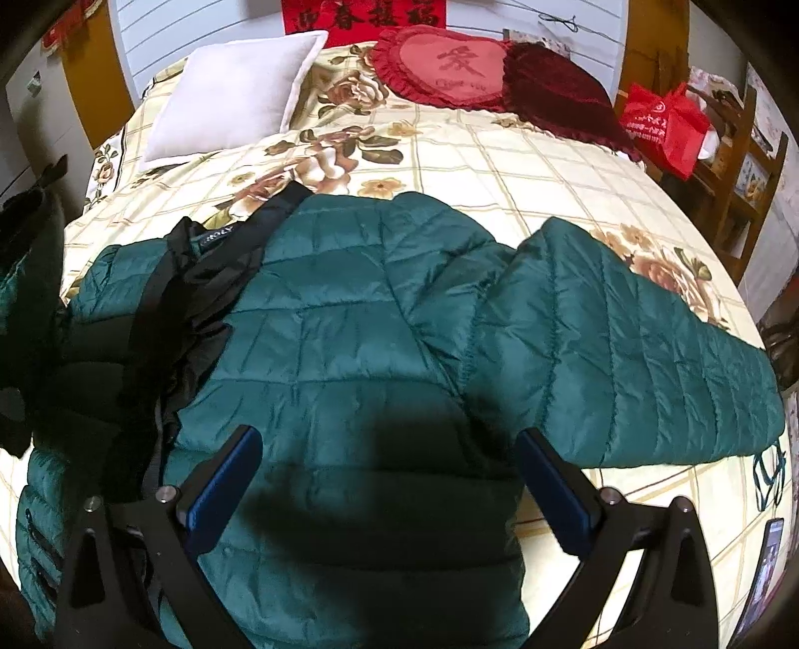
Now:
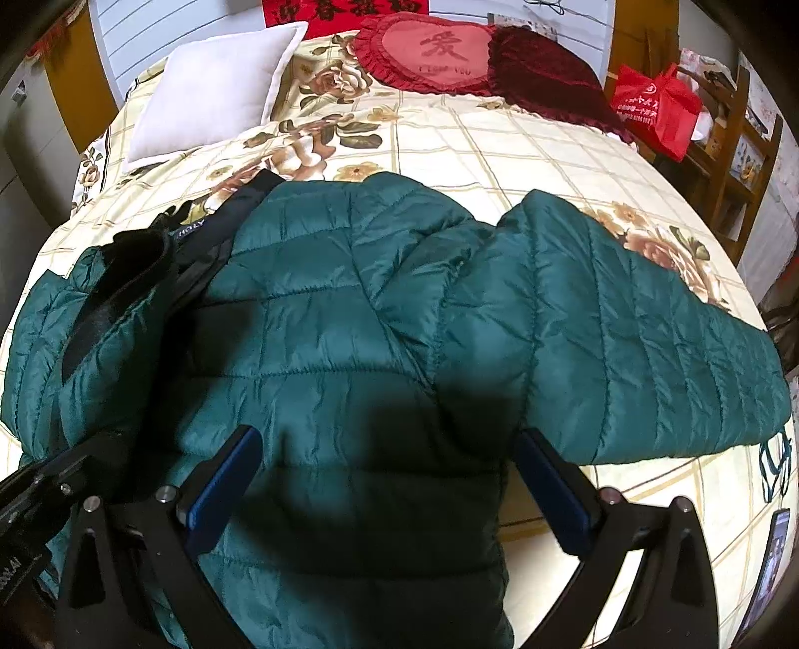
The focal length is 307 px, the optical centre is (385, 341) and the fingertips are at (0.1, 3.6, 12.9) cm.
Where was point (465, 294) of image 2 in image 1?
[494, 314]
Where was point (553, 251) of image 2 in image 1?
[570, 277]
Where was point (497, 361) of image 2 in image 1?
[521, 375]
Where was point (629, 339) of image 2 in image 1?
[634, 357]
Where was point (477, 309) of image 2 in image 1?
[504, 328]
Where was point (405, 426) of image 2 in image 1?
[437, 432]
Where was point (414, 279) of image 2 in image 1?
[447, 299]
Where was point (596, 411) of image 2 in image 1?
[604, 421]
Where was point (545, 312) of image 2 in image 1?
[562, 332]
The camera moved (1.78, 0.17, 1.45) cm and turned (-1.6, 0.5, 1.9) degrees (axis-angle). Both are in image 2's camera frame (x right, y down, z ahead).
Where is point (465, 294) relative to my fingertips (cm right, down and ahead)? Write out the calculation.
Same point in image 1: (494, 314)
Lens distortion: too large to triangulate
Depth ≈ 13.9 cm
Right of the camera = (x − centre x) × depth ÷ focal length = (465 − 385) × 13.9 ÷ 307 = 3.6 cm
Down from the camera = (y − centre y) × depth ÷ focal length = (294 − 341) × 13.9 ÷ 307 = -2.1 cm
Offset = (right, down, depth) − fingertips = (3.6, -2.1, 13.9) − (0.1, 3.6, 12.9) = (3.5, -5.7, 1.0) cm
Would closing now pinch that exact spot? no
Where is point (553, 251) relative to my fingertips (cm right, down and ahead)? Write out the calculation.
Same point in image 1: (570, 277)
Lens distortion: too large to triangulate
Depth ≈ 14.2 cm
Right of the camera ≈ 9.0 cm
Down from the camera ≈ -4.8 cm
Offset = (right, down, depth) − fingertips = (9.0, -4.8, 14.2) − (0.1, 3.6, 12.9) = (8.9, -8.4, 1.3) cm
Would closing now pinch that exact spot? no
